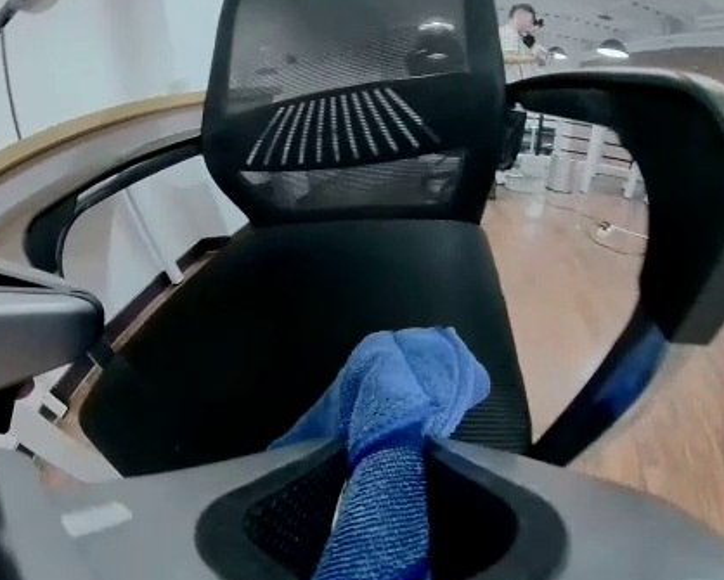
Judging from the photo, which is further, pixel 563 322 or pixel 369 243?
pixel 563 322

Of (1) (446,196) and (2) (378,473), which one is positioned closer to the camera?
(2) (378,473)

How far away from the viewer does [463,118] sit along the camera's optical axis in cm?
29.3

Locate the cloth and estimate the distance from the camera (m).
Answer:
(402, 383), 0.104 m

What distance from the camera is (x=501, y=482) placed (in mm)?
56

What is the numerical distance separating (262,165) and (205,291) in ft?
0.756

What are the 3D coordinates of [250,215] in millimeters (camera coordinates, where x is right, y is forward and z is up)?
(-229, 515, 153)

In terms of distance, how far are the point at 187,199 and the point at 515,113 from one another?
1784 millimetres

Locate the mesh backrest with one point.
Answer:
[361, 54]

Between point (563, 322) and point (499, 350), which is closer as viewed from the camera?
point (499, 350)

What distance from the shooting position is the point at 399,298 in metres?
0.289

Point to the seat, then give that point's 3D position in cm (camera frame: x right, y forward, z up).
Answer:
[333, 314], at (-3.2, 28.9, -2.7)

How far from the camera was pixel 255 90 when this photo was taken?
1.224 ft

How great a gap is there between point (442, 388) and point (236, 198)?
51.6 cm

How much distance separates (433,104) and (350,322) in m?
0.302

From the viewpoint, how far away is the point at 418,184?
1.273 feet

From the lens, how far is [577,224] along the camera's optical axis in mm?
1322

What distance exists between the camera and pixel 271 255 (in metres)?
0.429

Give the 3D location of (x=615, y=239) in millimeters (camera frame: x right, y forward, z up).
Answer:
(1476, 1129, 330)

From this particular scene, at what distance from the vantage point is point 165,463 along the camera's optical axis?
177 mm
